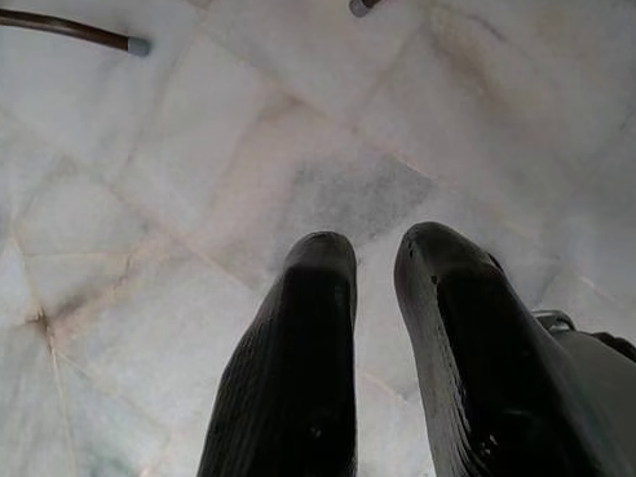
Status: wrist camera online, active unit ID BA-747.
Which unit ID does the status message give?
BA-747
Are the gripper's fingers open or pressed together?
They are open, with a gap between them.
I'm wondering how far the surface at (x=255, y=326) is from the tiled floor seen at (x=179, y=136). (Unit: millimeters) Leave out the unit.
724
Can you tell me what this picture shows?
Two black gripper fingers point out over a pale, marble-like tiled floor, with the grey-capped ends of brown rods or legs at the top edge.
